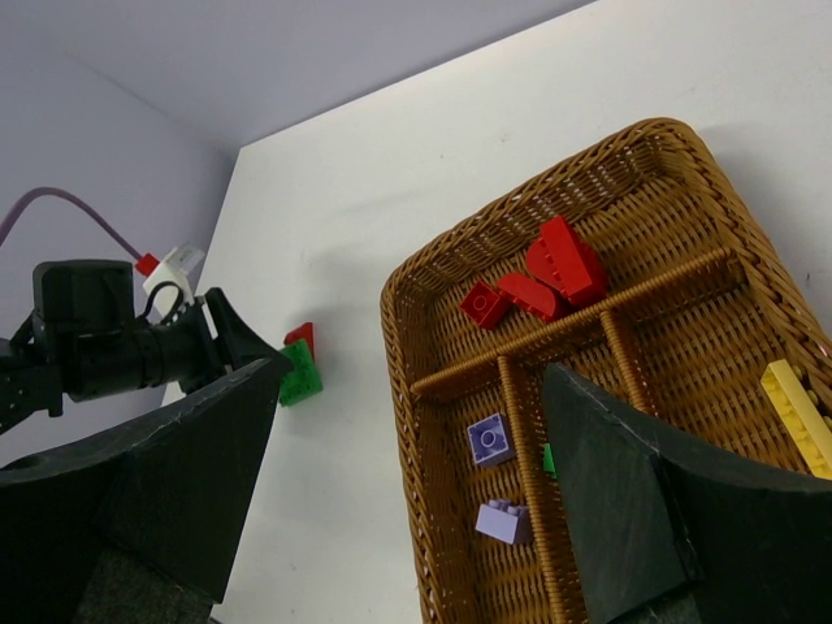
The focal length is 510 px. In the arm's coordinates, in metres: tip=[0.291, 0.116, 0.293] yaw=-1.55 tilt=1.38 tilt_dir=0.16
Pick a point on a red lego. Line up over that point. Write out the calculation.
Red lego: pixel (481, 304)
Where the gripper would land: (670, 479)
Error right in the picture ≈ -0.118 m
Error up in the picture ≈ 0.154 m
Picture right, in the arm's axes = (cos(yaw), sin(yaw)) = (cos(-1.55), sin(-1.55)) = (0.021, -1.000)
Picture up, in the arm's axes = (-sin(yaw), cos(yaw)) = (1.000, 0.021)
Move = error right * picture right + error up * picture up = -0.118 * (0.021, -1.000) + 0.154 * (1.000, 0.021) = (0.152, 0.121) m
New position = tip + move = (0.291, 0.116) + (0.152, 0.121) = (0.443, 0.237) m
Distance to move = sqrt(0.152^2 + 0.121^2) = 0.194 m
Lined up before the move (within 0.02 m)? 0.194 >= 0.02, so no
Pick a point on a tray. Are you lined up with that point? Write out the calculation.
Tray: pixel (703, 306)
Where the gripper would land: (670, 479)
Error right in the picture ≈ 0.048 m
Error up in the picture ≈ 0.112 m
Picture right, in the arm's axes = (cos(yaw), sin(yaw)) = (cos(-1.55), sin(-1.55)) = (0.021, -1.000)
Picture up, in the arm's axes = (-sin(yaw), cos(yaw)) = (1.000, 0.021)
Move = error right * picture right + error up * picture up = 0.048 * (0.021, -1.000) + 0.112 * (1.000, 0.021) = (0.113, -0.046) m
New position = tip + move = (0.291, 0.116) + (0.113, -0.046) = (0.404, 0.070) m
Distance to move = sqrt(0.113^2 + (-0.046)^2) = 0.122 m
Lined up (within 0.02 m)? 0.122 >= 0.02, so no
